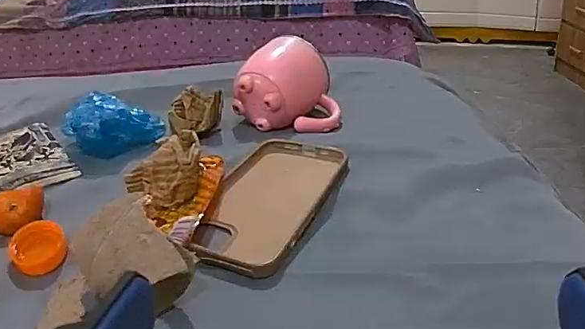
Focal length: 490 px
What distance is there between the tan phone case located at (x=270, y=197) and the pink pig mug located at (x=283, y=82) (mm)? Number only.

129

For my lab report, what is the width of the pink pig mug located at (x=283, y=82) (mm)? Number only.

91

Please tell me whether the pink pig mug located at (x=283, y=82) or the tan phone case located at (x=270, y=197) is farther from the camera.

pink pig mug

